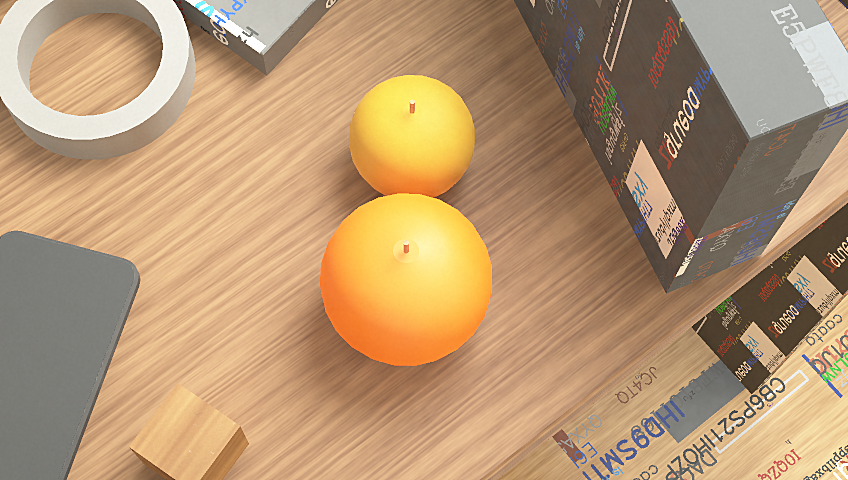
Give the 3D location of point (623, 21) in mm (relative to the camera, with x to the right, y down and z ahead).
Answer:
(89, -97, 589)

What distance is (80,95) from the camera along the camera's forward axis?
0.712m

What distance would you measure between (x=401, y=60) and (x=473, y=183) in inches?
3.25

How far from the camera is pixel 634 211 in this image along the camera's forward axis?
0.673 meters

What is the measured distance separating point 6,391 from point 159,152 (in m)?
0.147

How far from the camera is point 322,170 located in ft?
2.289

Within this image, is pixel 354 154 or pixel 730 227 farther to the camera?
pixel 354 154

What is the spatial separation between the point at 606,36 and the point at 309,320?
203 millimetres

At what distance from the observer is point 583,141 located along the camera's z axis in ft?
2.315

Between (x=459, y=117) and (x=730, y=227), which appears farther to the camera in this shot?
(x=459, y=117)

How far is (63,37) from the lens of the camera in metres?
0.725

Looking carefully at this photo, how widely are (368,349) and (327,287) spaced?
0.035 meters

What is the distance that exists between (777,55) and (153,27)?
352 millimetres

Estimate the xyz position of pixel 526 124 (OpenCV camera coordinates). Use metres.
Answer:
(0.055, -0.062, 0.709)

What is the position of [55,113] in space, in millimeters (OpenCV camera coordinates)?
(-189, -65, 681)

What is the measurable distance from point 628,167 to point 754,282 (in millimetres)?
669

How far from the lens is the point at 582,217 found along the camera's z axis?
0.689 meters

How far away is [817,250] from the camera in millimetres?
1143

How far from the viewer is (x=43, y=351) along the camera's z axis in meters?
0.651

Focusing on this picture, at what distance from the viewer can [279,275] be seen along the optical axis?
67.6cm
